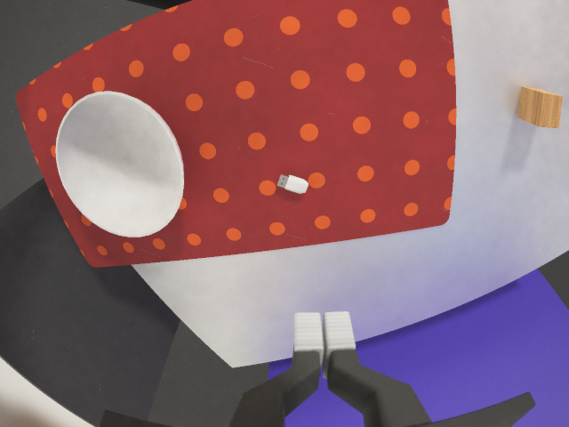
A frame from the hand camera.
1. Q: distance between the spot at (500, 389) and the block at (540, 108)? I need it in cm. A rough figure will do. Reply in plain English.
In the real scene, the spot at (500, 389) and the block at (540, 108) are separated by 52 cm, point to point.
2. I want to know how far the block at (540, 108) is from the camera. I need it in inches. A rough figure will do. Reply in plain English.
The camera is separated from the block at (540, 108) by 9 in.
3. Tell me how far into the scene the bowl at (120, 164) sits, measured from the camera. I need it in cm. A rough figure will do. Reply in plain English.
The distance from the camera to the bowl at (120, 164) is 31 cm.
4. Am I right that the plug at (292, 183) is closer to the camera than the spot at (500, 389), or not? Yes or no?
yes
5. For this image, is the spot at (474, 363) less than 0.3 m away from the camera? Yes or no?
no
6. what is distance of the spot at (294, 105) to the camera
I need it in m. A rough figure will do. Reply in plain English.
From the viewpoint of this photo, the spot at (294, 105) is 0.28 m away.
